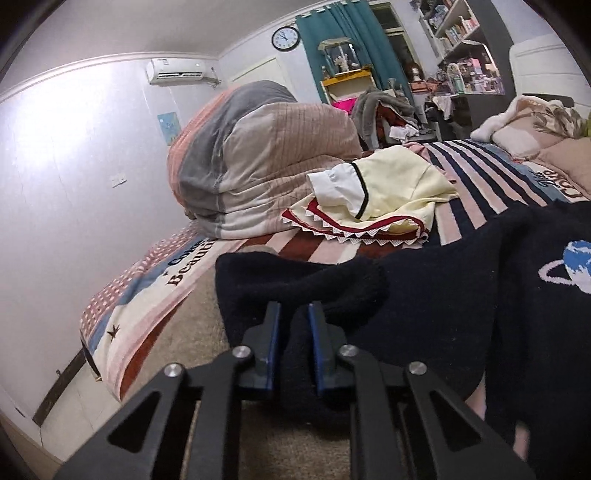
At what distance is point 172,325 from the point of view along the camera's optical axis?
0.135 meters

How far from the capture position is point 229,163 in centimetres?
56.6

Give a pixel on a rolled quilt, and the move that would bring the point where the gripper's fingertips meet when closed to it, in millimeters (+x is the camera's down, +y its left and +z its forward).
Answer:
(259, 163), offset (-255, 89, 413)

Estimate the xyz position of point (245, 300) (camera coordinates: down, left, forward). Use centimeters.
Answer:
(2.9, 2.8, 12.6)

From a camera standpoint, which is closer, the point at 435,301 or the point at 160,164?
the point at 435,301

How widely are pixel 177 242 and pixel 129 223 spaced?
1.309 meters

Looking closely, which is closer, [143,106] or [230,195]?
[230,195]

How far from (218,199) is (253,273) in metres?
0.517

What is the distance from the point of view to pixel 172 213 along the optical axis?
2027 millimetres

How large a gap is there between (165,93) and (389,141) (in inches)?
97.85

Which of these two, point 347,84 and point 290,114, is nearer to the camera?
point 290,114

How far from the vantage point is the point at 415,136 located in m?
1.535

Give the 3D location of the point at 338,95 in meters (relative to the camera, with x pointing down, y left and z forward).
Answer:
(-1.890, -0.544, 2.280)

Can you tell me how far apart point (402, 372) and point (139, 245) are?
7.031 ft

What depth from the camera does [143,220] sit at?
172.3cm

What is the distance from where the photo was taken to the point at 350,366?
67 mm

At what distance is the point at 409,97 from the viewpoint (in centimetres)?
198.0

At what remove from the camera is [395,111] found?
1.516m
